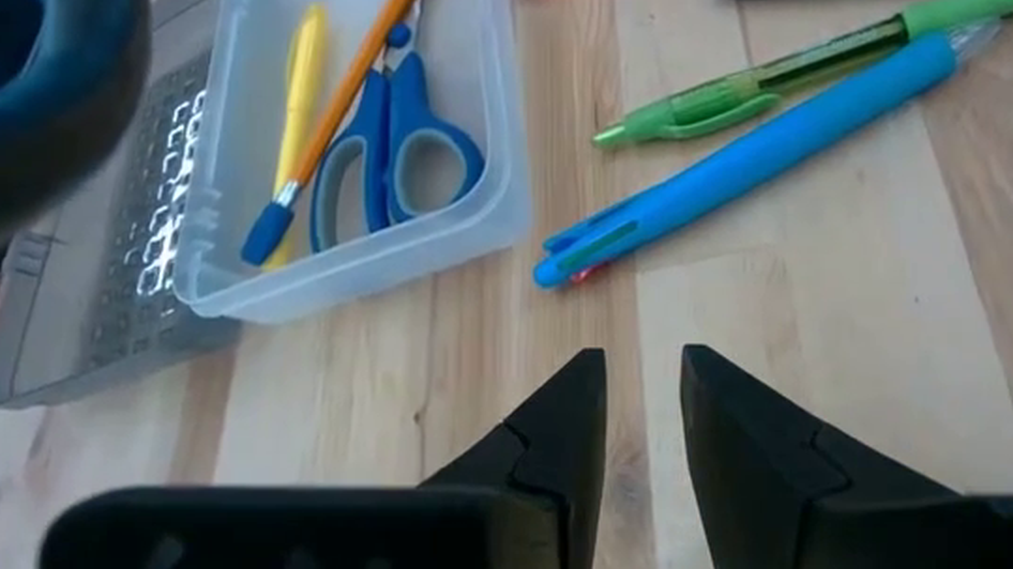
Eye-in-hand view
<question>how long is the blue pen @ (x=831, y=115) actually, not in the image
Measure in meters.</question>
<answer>About 0.15 meters</answer>
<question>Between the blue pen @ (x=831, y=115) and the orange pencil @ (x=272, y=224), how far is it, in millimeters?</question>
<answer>About 203 millimeters</answer>
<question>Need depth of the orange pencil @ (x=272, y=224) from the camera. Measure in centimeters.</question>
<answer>About 23 centimeters</answer>
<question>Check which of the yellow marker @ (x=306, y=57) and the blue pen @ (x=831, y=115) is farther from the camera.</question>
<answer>The yellow marker</answer>
